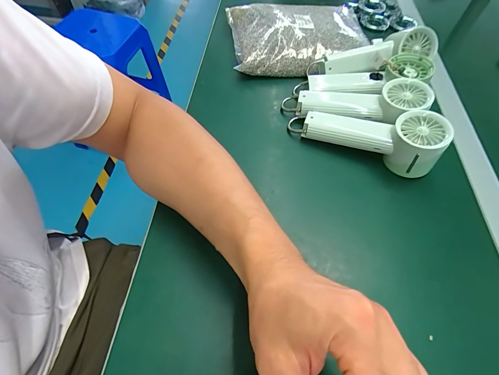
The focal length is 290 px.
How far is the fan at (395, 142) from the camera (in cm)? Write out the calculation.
Edges: (288, 130), (453, 130)
Actual size ≈ 21.2 cm
Size in pixels = 453 - 288 = 165 px
Depth = focal length × actual size / size in pixels = 290 × 21.2 / 165 = 37.3 cm
